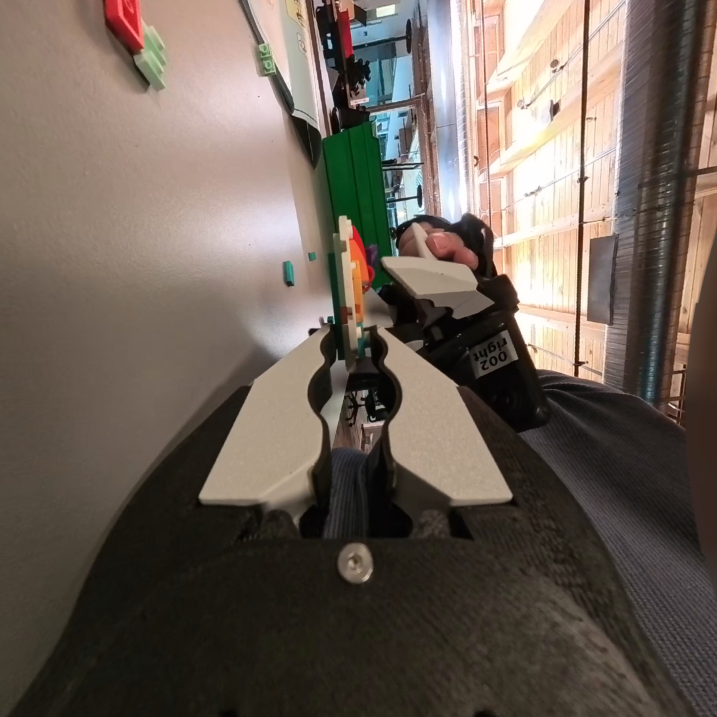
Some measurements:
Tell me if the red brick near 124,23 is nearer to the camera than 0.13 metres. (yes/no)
yes
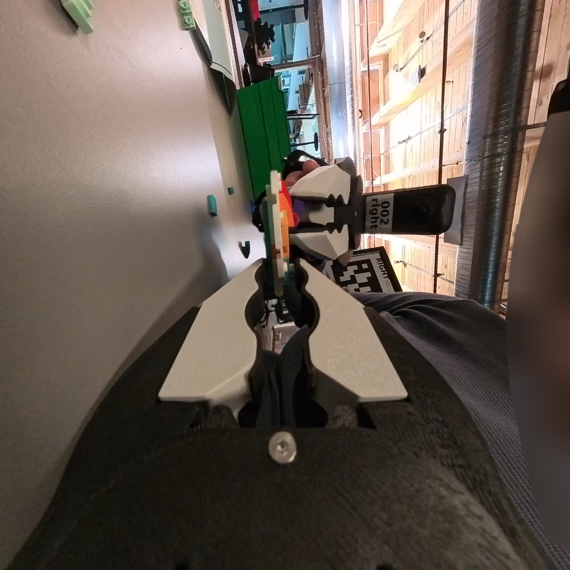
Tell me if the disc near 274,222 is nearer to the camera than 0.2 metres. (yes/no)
yes
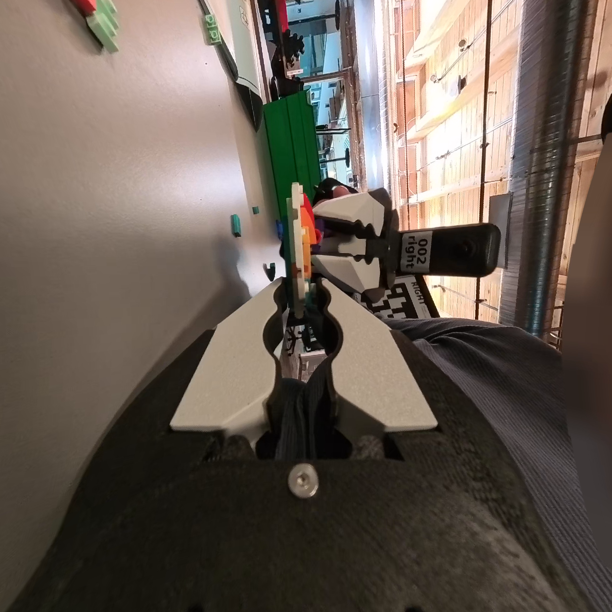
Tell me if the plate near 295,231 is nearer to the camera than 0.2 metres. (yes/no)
yes
